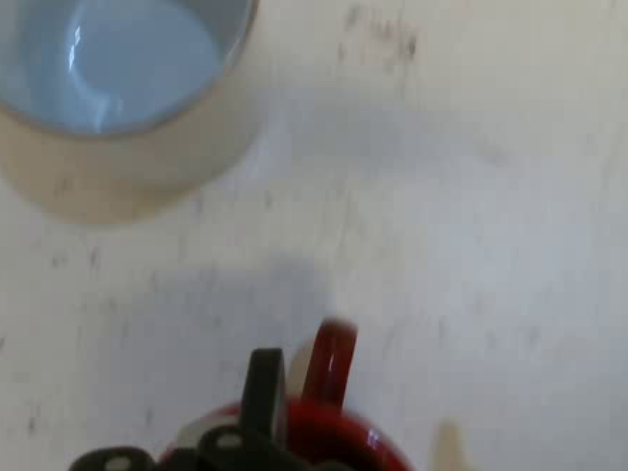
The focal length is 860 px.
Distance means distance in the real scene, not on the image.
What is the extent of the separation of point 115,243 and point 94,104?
63 mm

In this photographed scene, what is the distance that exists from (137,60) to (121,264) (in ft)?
0.300

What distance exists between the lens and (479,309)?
0.363 m

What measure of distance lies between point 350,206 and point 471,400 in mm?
96

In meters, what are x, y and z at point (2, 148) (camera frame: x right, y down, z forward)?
(-0.138, -0.039, 0.383)

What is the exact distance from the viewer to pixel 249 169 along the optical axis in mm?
377

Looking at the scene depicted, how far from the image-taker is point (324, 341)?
34.2cm

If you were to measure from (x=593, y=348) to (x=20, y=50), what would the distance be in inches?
10.32

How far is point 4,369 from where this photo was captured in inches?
14.48

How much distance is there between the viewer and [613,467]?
35.1 centimetres

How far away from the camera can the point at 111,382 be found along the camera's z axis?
1.197 ft

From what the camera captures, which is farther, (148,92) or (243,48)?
(148,92)

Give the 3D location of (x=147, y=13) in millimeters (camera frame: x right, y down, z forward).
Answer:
(-74, -99, 384)

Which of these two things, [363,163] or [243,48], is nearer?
[243,48]

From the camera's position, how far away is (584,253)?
0.365 m

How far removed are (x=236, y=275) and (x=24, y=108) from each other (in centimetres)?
10.9

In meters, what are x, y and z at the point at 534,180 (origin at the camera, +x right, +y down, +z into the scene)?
(0.095, -0.024, 0.371)

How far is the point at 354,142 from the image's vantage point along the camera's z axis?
1.237 feet

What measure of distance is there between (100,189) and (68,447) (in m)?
0.110

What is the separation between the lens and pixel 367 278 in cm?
36.7
